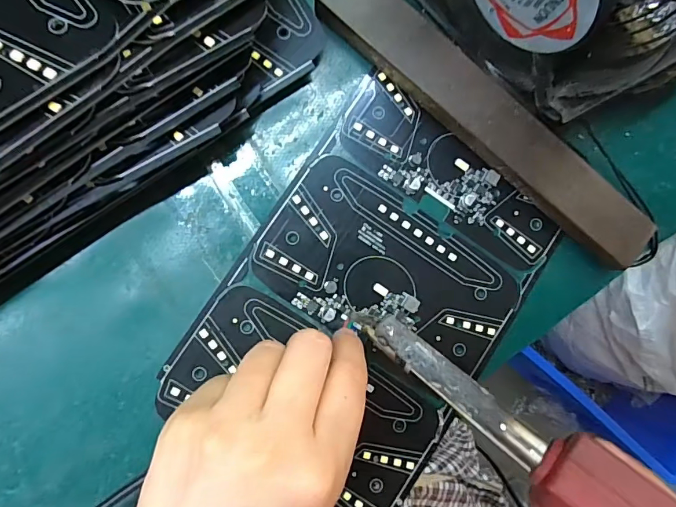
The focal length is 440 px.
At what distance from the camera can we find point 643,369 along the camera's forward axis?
24.52 inches

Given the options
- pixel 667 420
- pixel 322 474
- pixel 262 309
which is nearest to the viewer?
pixel 322 474

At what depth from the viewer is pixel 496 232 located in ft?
0.761

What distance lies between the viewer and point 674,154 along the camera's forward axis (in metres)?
0.241

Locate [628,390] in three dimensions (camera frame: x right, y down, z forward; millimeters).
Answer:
(623, 293, 916)

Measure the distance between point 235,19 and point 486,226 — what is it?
15.6 cm

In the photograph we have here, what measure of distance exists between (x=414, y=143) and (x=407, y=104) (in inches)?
0.85

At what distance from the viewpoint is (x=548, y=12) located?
0.572 ft

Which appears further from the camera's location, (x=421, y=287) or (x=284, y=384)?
(x=421, y=287)

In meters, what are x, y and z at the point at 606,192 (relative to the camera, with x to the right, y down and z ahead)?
(0.139, -0.032, 0.219)

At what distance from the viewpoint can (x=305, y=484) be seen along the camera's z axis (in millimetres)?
144

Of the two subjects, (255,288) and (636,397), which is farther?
(636,397)

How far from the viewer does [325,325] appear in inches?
8.80

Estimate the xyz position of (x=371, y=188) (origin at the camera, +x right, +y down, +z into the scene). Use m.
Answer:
(0.018, -0.034, 0.227)

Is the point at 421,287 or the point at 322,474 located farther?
the point at 421,287

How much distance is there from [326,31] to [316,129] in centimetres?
4.9

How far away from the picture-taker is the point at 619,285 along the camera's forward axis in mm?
575

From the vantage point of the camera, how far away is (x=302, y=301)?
0.223 m

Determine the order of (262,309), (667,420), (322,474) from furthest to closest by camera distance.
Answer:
(667,420), (262,309), (322,474)

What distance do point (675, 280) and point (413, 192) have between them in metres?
0.475

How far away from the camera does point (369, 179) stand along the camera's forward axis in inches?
8.94

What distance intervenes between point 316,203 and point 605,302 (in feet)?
1.884

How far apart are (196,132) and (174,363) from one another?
4.32 inches
